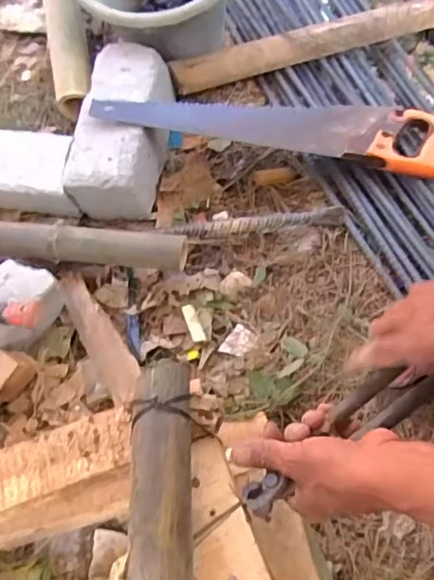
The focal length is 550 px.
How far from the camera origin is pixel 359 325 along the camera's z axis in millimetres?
702

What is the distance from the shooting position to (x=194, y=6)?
2.604 ft

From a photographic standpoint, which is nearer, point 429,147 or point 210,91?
point 429,147

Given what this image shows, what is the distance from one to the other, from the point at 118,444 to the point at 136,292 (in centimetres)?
30.6

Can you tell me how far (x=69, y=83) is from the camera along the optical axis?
853 millimetres

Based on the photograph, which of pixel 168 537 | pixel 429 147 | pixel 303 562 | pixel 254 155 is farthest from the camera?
pixel 254 155

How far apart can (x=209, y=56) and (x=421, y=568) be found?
2.547 ft

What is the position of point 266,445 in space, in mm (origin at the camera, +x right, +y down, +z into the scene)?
(44, 129, 462)

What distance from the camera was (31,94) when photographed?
947 mm

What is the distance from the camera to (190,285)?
0.759m

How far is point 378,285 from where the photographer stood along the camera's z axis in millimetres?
727

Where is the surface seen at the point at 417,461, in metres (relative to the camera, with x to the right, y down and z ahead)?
(0.141, 0.119, 0.374)

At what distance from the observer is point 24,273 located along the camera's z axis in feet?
2.252

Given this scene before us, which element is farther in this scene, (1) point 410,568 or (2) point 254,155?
(2) point 254,155

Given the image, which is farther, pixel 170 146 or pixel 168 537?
pixel 170 146

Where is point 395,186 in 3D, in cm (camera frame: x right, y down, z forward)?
(26.8, -15.6, 79.0)

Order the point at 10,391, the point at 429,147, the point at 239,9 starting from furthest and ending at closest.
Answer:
the point at 239,9, the point at 429,147, the point at 10,391

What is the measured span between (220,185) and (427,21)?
479 millimetres

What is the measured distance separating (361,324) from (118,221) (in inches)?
15.08

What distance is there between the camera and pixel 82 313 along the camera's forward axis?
729 mm

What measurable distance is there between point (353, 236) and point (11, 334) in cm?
46.0

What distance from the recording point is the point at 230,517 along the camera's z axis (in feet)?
1.488

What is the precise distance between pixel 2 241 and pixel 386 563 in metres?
0.598
